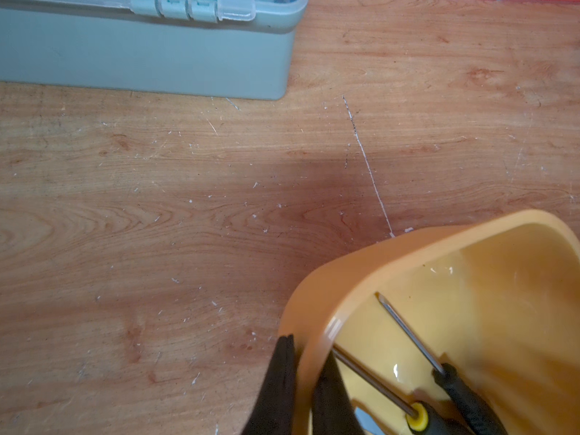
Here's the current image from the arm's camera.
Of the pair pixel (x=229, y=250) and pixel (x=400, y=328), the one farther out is pixel (x=229, y=250).
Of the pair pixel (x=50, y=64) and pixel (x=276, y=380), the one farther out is pixel (x=50, y=64).
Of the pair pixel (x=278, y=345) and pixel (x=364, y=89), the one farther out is pixel (x=364, y=89).
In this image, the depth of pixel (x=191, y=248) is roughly 228 mm.
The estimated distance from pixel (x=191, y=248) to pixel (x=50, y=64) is 208 mm.
